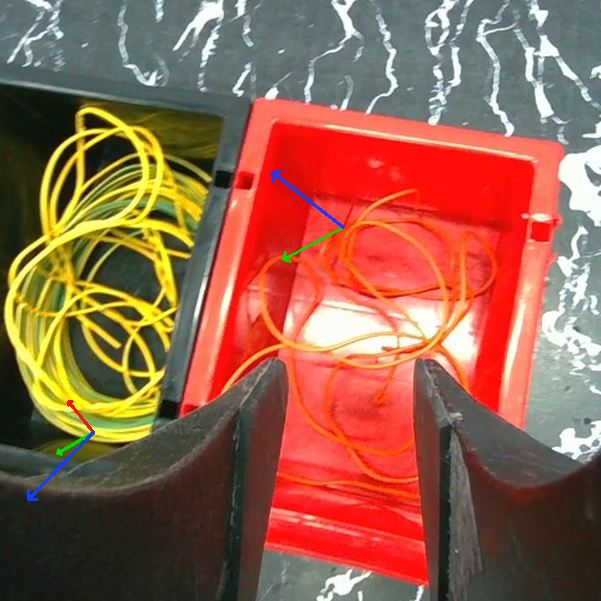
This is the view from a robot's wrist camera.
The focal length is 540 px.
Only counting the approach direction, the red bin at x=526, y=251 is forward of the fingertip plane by six centimetres.
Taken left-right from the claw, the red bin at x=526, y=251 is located six centimetres to the right.
